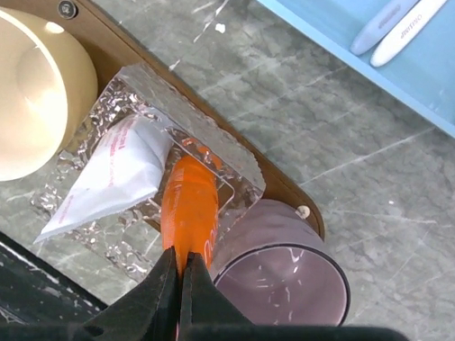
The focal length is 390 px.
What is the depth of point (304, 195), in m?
0.308
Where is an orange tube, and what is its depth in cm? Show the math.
Pixel: (189, 199)
Endpoints: (161, 215), (217, 215)
Span in the image = 217 - 161 = 56 px
Actual span ≈ 2.4 cm
Distance from the camera = focal length * actual span / span in the image = 390 * 2.4 / 56 = 16.7 cm
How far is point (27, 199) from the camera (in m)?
0.340
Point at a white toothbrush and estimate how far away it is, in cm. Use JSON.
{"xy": [412, 23], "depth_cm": 26.8}
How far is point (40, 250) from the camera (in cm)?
35.9
